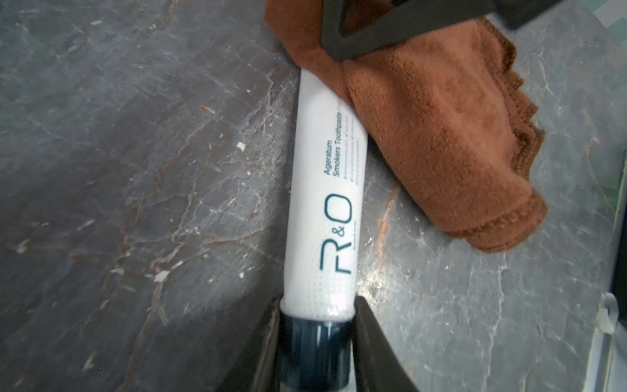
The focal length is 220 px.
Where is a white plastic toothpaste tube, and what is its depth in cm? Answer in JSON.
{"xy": [331, 138], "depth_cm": 10.3}
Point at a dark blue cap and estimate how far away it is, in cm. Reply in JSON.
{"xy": [314, 343], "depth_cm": 7.3}
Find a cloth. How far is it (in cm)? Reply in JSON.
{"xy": [436, 98], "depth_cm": 10.4}
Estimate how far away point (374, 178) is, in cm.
13.1
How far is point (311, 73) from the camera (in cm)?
12.2
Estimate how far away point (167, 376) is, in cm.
8.3
